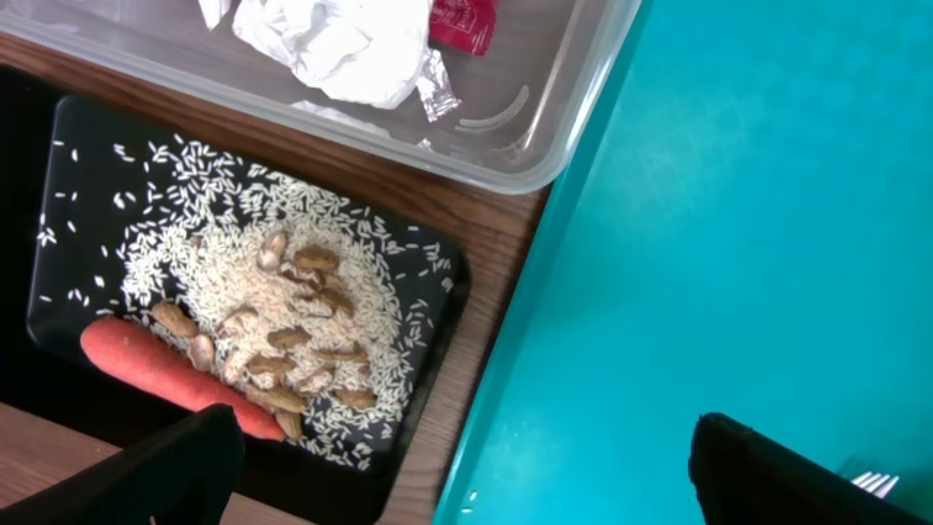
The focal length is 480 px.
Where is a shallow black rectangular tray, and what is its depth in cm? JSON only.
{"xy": [53, 385], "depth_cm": 29.8}
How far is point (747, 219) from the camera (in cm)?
25.0
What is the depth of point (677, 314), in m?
0.265
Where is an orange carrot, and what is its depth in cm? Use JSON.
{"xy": [124, 350], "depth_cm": 27.8}
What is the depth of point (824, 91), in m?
0.232
